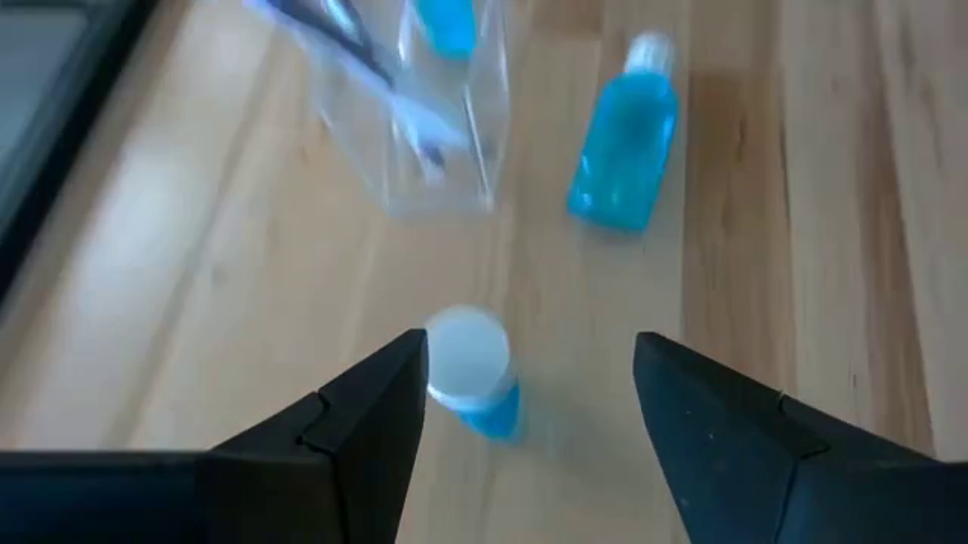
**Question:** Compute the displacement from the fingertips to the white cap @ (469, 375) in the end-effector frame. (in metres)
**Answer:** Left: 0.015 meters, down: 0.009 meters, forward: 0.009 meters

